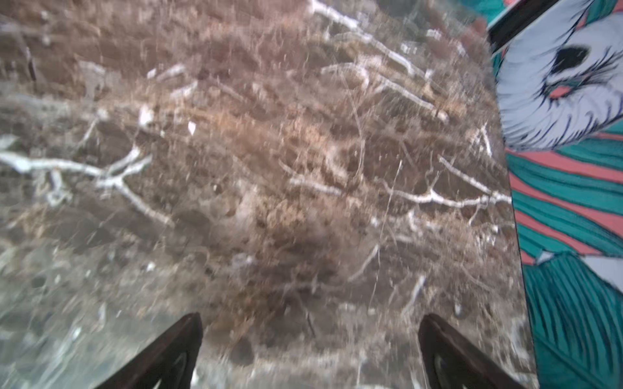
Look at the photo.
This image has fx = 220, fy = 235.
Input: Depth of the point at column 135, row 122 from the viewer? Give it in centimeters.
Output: 15.6cm
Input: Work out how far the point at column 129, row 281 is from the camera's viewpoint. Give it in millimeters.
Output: 134mm
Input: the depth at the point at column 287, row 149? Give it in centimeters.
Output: 18.9cm
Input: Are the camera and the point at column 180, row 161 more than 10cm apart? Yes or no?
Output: Yes
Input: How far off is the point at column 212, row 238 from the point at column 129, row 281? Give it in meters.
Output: 0.052m
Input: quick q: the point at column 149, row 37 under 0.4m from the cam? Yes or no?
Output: Yes
